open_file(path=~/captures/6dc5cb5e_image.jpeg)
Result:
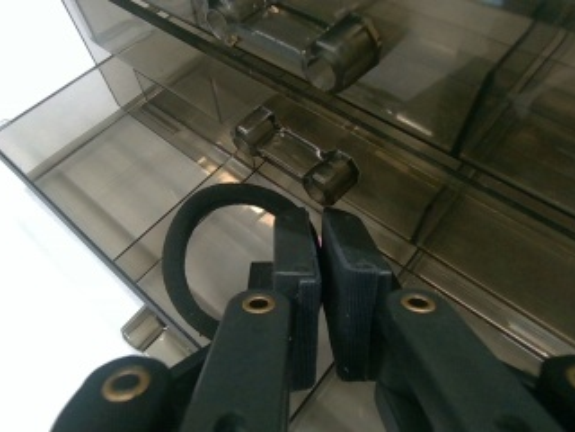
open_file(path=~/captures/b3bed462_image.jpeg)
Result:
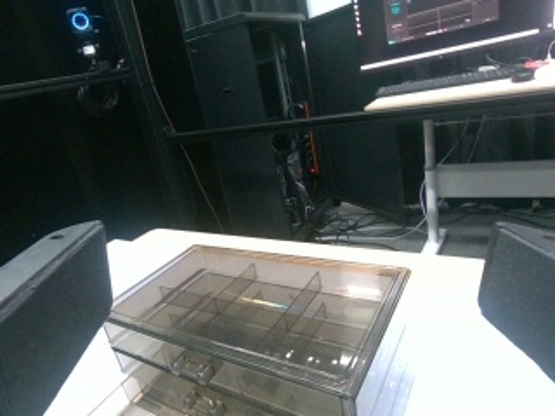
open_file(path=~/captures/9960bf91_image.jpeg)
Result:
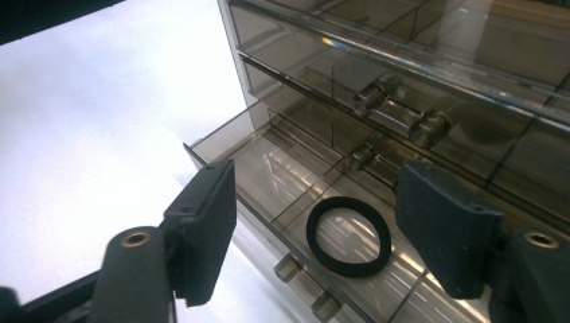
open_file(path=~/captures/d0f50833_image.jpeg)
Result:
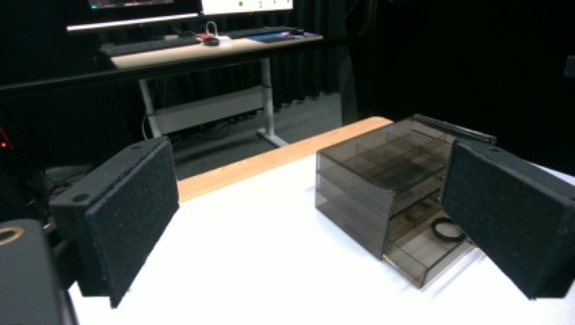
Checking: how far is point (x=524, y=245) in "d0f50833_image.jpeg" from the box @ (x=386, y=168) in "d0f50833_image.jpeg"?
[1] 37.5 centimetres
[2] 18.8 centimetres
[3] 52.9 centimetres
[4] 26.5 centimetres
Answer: 1
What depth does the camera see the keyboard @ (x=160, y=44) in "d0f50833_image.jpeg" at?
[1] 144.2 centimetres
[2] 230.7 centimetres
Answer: 1
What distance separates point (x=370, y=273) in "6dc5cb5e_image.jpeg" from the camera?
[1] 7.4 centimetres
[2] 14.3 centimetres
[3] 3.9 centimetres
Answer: 1
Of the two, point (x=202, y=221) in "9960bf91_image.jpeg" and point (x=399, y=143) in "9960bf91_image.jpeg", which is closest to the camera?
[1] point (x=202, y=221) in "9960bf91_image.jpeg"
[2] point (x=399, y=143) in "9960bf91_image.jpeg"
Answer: 1
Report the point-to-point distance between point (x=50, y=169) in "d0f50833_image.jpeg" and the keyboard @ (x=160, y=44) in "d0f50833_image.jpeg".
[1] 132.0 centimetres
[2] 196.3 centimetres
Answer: 1
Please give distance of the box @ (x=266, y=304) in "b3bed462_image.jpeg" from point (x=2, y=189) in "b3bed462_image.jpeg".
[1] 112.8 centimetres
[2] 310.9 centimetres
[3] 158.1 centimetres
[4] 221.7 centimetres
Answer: 1
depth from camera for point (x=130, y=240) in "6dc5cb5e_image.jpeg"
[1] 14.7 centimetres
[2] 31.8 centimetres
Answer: 1
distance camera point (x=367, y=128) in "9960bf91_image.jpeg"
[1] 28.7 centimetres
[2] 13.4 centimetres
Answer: 2
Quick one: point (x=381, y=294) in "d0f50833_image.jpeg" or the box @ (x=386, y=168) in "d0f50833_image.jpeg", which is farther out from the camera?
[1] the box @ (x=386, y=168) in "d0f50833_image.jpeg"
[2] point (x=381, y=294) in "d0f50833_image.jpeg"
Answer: 1
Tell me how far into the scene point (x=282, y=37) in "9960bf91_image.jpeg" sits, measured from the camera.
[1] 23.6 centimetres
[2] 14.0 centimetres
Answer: 2
